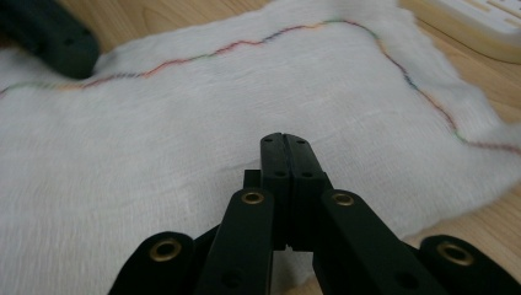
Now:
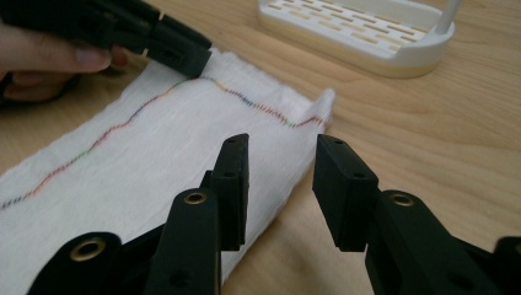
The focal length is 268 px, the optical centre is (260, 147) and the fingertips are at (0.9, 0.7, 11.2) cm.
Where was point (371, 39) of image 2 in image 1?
[482, 6]
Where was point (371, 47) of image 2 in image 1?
[483, 16]
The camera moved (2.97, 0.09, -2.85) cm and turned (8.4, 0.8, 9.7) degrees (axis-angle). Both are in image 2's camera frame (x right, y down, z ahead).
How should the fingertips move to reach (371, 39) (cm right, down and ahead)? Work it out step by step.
In image 1: (482, 6)
Lens distortion: small
Corrected for the turn = (482, 6) rotated by (-8.4, -0.8, -9.7) degrees = (439, 23)
Disparity in x = 439 − 371 = 68 px
Pixels from centre = 439 − 260 = 179 px
Depth = (focal length × move right − pixels from centre × move ahead) / disparity = (268 × 2.97 − 179 × (-2.85)) / 68 = (795.96 − (-510.15)) / 68 = 1306.11 / 68 = 19.2 cm
Right of the camera = (x − centre x) × depth / focal length = (371 − 260) × 19.2 / 268 = 8.0 cm
Down from the camera = (y − centre y) × depth / focal length = (39 − 147) × 19.2 / 268 = -7.7 cm
Offset = (right, down, depth) − fingertips = (8.0, -7.7, 19.2) − (0.9, 0.7, 11.2) = (7.1, -8.4, 8.0) cm
Between the fingers? no
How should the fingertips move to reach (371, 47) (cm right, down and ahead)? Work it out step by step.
In image 1: (483, 16)
Lens distortion: small
Corrected for the turn = (483, 16) rotated by (-8.4, -0.8, -9.7) degrees = (442, 31)
Disparity in x = 442 − 371 = 71 px
Pixels from centre = 442 − 260 = 182 px
Depth = (focal length × move right − pixels from centre × move ahead) / disparity = (268 × 2.97 − 182 × (-2.85)) / 71 = (795.96 − (-518.7)) / 71 = 1314.66 / 71 = 18.5 cm
Right of the camera = (x − centre x) × depth / focal length = (371 − 260) × 18.5 / 268 = 7.7 cm
Down from the camera = (y − centre y) × depth / focal length = (47 − 147) × 18.5 / 268 = -6.9 cm
Offset = (right, down, depth) − fingertips = (7.7, -6.9, 18.5) − (0.9, 0.7, 11.2) = (6.8, -7.6, 7.3) cm
Between the fingers? no
